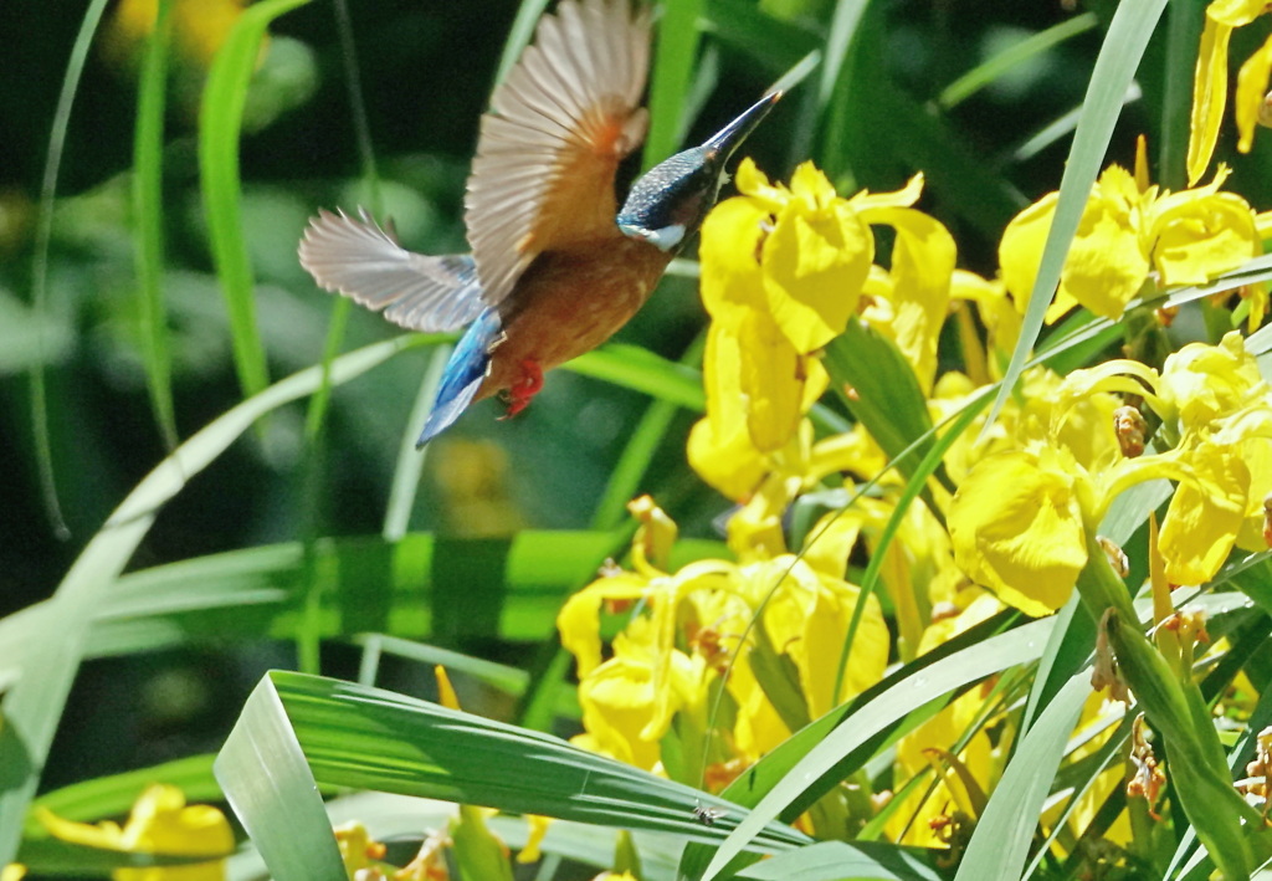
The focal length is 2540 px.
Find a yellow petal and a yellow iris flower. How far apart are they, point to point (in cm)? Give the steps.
Yellow petal: at (918, 283), depth ≈ 81.3 cm
Yellow iris flower: at (1131, 242), depth ≈ 72.2 cm
Gap in the image plane ≈ 5.1 cm
Depth gap = 81.3 − 72.2 = 9.1 cm
Total distance = √(gap in the image plane² + depth gap²) = √(5.1² + 9.1²) = 10.4 cm
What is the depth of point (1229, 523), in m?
0.64
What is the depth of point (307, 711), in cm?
65.6
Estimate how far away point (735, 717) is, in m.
0.84
